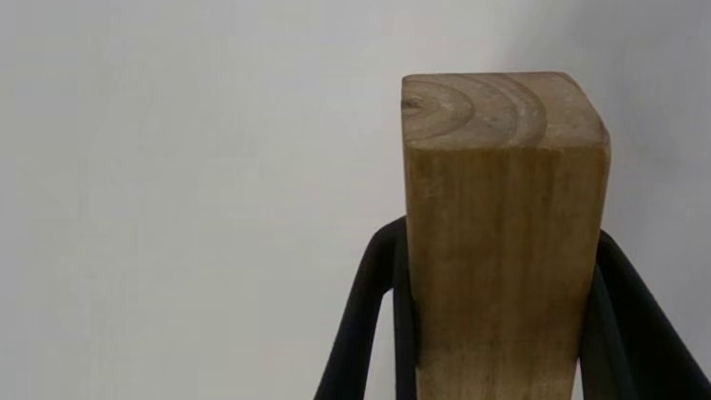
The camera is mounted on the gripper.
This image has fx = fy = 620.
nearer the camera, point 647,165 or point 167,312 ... point 647,165
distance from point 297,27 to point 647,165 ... 12.7 cm
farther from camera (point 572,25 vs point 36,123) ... point 36,123
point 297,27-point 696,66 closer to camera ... point 696,66
